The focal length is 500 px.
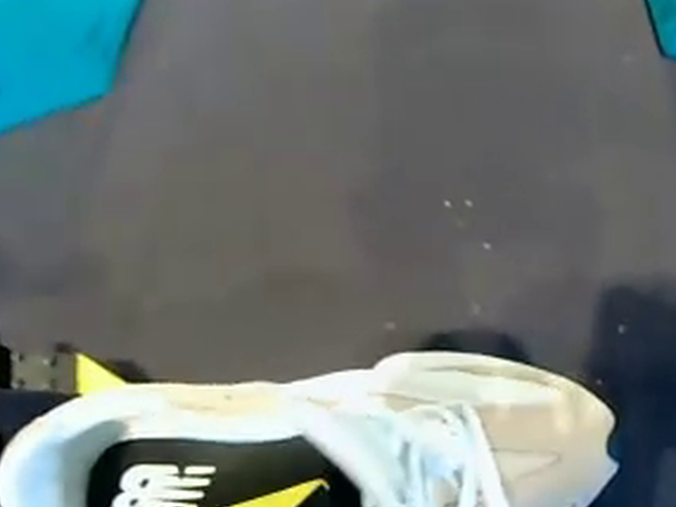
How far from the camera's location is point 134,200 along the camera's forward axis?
1.020 feet

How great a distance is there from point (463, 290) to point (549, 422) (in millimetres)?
97

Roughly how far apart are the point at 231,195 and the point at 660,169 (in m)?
0.267

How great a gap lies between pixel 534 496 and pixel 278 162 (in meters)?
0.228

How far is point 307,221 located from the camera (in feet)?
0.940

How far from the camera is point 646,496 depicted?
0.215 meters

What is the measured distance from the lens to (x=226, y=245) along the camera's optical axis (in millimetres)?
291

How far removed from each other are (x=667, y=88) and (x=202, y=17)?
0.342 meters

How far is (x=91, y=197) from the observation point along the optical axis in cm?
31.8

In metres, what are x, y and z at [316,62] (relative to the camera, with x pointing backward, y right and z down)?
(-0.316, -0.021, -0.124)

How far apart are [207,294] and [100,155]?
0.141m

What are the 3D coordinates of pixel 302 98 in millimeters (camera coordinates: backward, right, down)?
(-309, -27, -97)

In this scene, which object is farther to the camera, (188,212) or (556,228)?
(188,212)

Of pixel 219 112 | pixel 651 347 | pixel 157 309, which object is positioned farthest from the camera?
pixel 219 112

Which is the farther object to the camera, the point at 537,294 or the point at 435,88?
the point at 435,88

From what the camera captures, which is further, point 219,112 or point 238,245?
point 219,112

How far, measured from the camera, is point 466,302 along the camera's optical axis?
0.261 m

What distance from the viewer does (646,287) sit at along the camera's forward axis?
24.6 centimetres

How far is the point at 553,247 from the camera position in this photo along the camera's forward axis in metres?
0.261

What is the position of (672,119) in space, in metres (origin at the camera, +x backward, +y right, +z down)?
(-0.271, 0.214, -0.098)

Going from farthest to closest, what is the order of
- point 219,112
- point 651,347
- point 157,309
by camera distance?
point 219,112 → point 157,309 → point 651,347

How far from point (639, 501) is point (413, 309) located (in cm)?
17.0

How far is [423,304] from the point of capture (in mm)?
264
